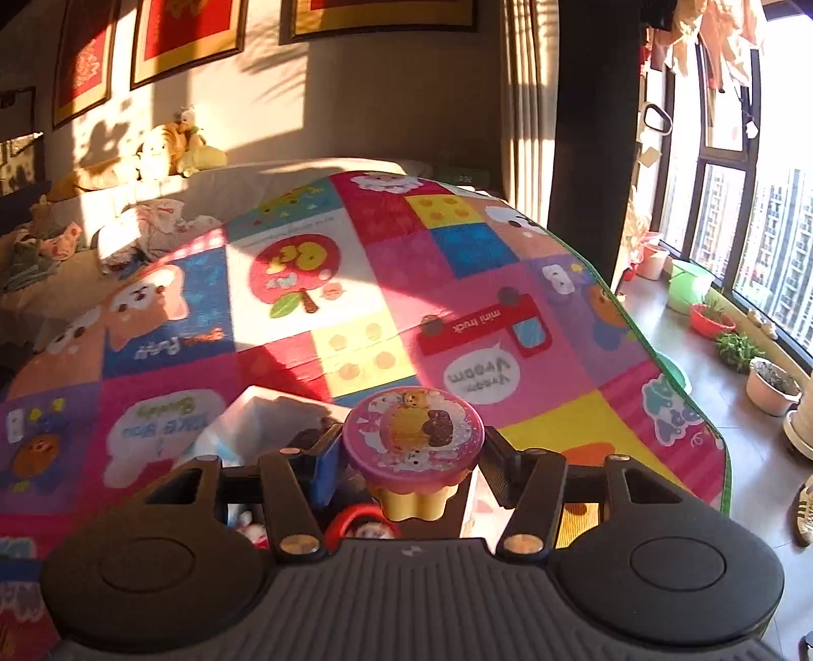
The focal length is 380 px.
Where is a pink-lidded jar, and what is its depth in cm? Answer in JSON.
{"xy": [413, 448], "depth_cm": 11.2}
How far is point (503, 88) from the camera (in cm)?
78.2
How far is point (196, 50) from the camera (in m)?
1.068
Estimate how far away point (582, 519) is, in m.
0.265
